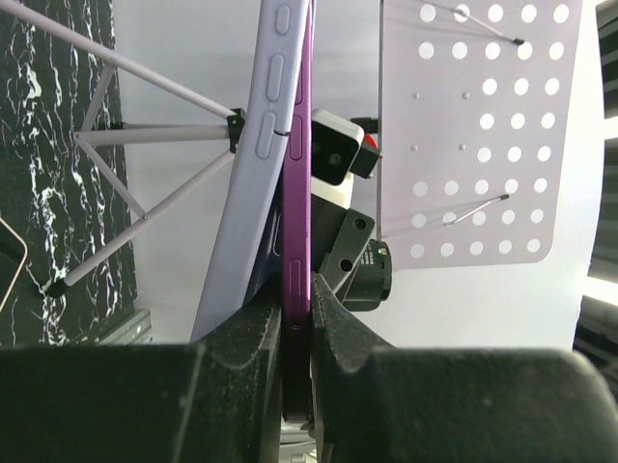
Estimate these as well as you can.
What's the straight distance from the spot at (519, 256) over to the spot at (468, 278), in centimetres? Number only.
28.3
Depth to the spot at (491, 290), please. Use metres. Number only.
0.816
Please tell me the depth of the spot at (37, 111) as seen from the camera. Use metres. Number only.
0.481
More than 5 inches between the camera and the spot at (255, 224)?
No
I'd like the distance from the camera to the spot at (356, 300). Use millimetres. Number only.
342
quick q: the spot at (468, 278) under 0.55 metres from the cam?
No
